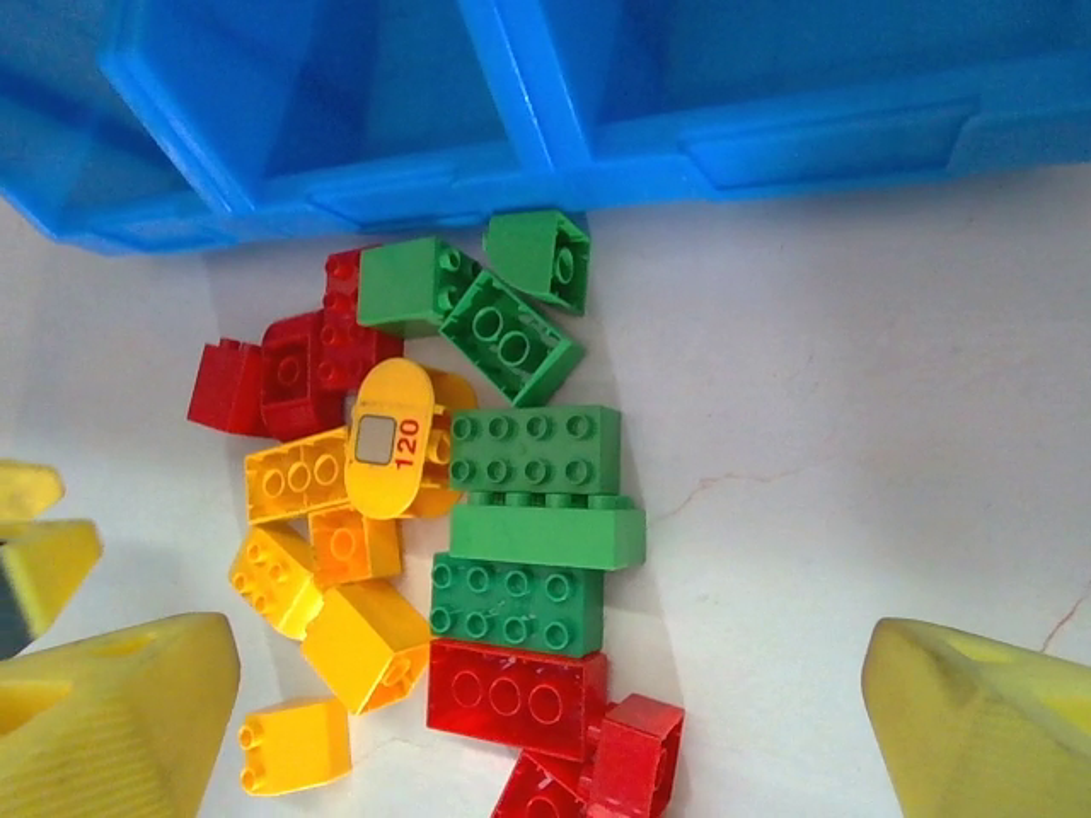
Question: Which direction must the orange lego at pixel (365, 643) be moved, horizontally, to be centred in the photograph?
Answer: right

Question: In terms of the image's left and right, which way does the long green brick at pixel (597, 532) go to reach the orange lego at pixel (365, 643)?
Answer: left

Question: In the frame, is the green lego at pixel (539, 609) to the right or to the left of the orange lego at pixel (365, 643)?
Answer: right

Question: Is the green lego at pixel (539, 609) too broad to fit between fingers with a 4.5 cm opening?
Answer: no

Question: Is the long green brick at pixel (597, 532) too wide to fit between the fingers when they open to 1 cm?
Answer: yes

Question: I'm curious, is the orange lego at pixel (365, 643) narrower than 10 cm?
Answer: yes

